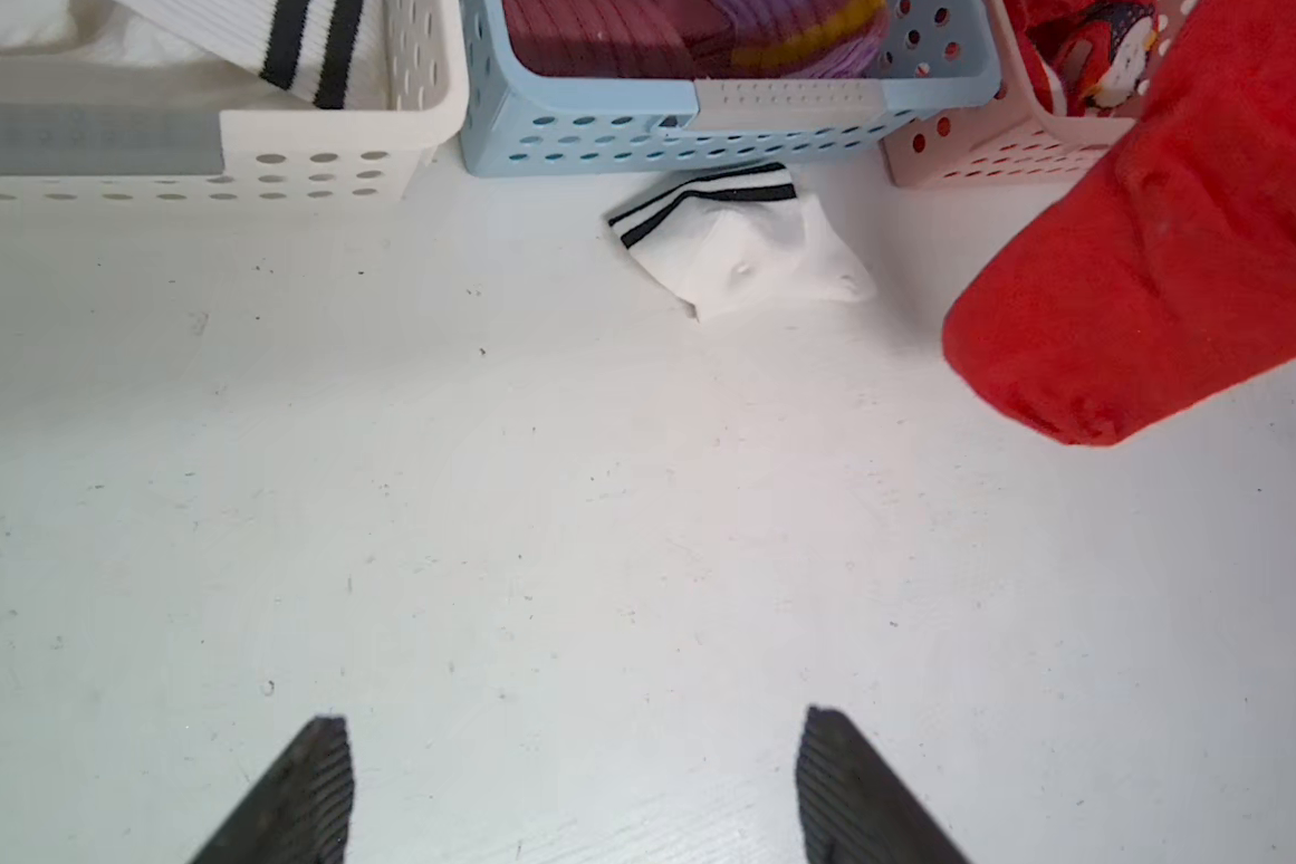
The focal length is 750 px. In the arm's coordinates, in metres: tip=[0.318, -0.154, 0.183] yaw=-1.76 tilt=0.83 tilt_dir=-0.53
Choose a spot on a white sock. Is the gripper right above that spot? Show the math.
White sock: at (732, 237)
Where the gripper would land: (402, 642)
Gap right in the picture ≈ 0.115 m
Gap up in the picture ≈ 0.140 m
Picture right, in the arm's axes = (cos(yaw), sin(yaw)) = (cos(-1.76), sin(-1.76)) = (-0.188, -0.982)
Picture up, in the arm's axes = (-sin(yaw), cos(yaw)) = (0.982, -0.188)
Move = gap right × picture right + gap up × picture up = 0.115 × (-0.188, -0.982) + 0.140 × (0.982, -0.188) = (0.116, -0.139) m
New position = tip + move = (0.318, -0.154) + (0.116, -0.139) = (0.434, -0.293) m
Distance to move = √(0.116² + (-0.139)²) = 0.181 m
Lined up (within 0.02 m)? 0.181 ≥ 0.02, so no
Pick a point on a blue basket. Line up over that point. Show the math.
Blue basket: at (919, 83)
Where the gripper would land: (402, 642)
Gap right in the picture ≈ 0.165 m
Gap up in the picture ≈ 0.184 m
Picture right, in the arm's axes = (cos(yaw), sin(yaw)) = (cos(-1.76), sin(-1.76)) = (-0.188, -0.982)
Picture up, in the arm's axes = (-sin(yaw), cos(yaw)) = (0.982, -0.188)
Move = gap right × picture right + gap up × picture up = 0.165 × (-0.188, -0.982) + 0.184 × (0.982, -0.188) = (0.150, -0.197) m
New position = tip + move = (0.318, -0.154) + (0.150, -0.197) = (0.468, -0.351) m
Distance to move = √(0.150² + (-0.197)²) = 0.248 m
Lined up to begin with (within 0.02 m)? 0.248 ≥ 0.02, so no
